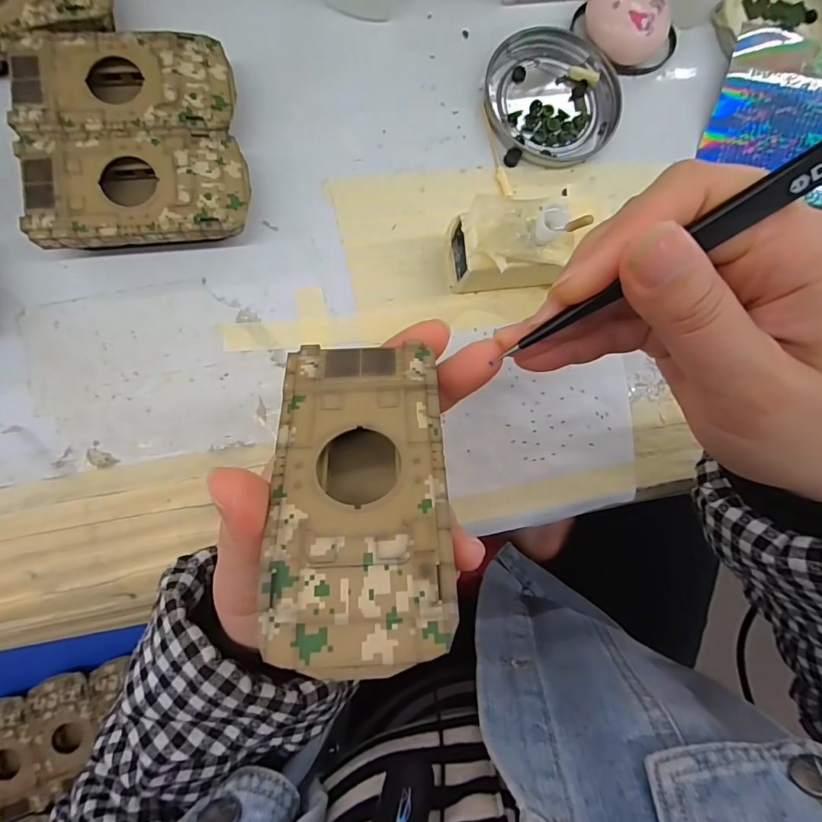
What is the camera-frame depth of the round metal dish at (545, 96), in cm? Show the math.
Edges: (553, 26), (553, 167)
Actual span across the line of sight ≈ 8.2 cm
Span in pixels = 167 − 26 = 141 px
Focal length ≈ 460 px
Depth = focal length × actual span ÷ span in pixels = 460 × 8.2 ÷ 141 = 26.8 cm
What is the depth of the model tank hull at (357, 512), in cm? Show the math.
Edges: (359, 348), (357, 681)
Actual span across the line of sight ≈ 10.0 cm
Span in pixels = √((359 − 357)² + (681 − 348)²) = 333 px
Depth = focal length × actual span ÷ span in pixels = 460 × 10.0 ÷ 333 = 13.8 cm
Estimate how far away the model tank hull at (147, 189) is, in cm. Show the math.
Edges: (23, 196), (250, 182)
Actual span across the line of sight ≈ 11.1 cm
Span in pixels = √((250 − 23)² + (196 − 182)²) = 227 px
Depth = focal length × actual span ÷ span in pixels = 460 × 11.1 ÷ 227 = 22.5 cm
